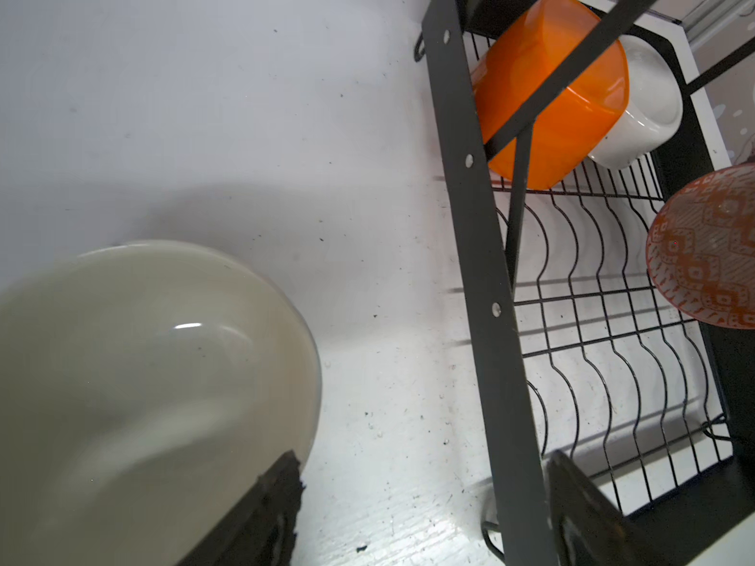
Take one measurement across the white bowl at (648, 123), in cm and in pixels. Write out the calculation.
True size ≈ 10.6 cm
Edges: (627, 165), (657, 51)
Apparent size = √((657 − 627)² + (165 − 51)²) = 118 px
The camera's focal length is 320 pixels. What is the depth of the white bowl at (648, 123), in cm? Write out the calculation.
Depth = focal length × true size ÷ apparent size = 320 × 10.6 ÷ 118 = 28.7 cm
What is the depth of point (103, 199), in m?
0.183
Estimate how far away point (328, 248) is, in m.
0.224
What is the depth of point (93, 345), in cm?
13.8
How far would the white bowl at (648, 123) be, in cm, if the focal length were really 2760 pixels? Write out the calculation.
Depth = focal length × true size ÷ apparent size = 2760 × 10.6 ÷ 118 = 247.9 cm
